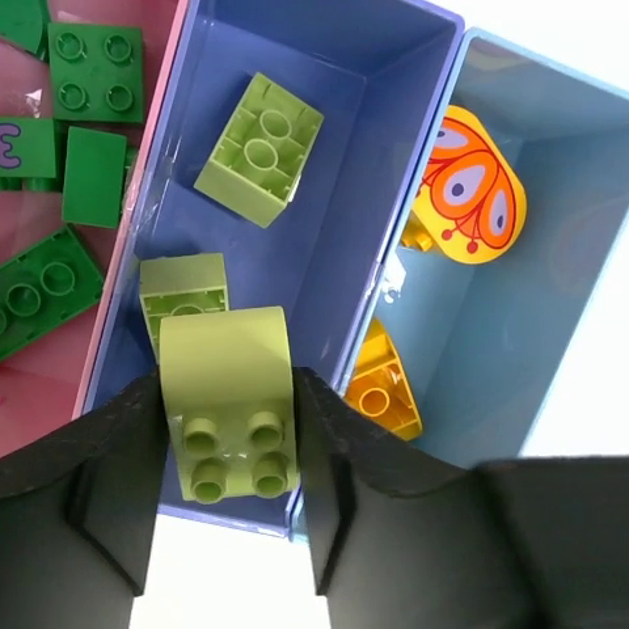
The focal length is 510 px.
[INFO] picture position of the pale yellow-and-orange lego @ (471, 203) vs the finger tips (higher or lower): higher
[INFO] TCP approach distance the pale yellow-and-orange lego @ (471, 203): 7.1cm
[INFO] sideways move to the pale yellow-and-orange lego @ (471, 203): 8.8cm right
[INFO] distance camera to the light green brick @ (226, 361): 12.6cm
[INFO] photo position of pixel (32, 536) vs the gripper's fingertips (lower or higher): lower
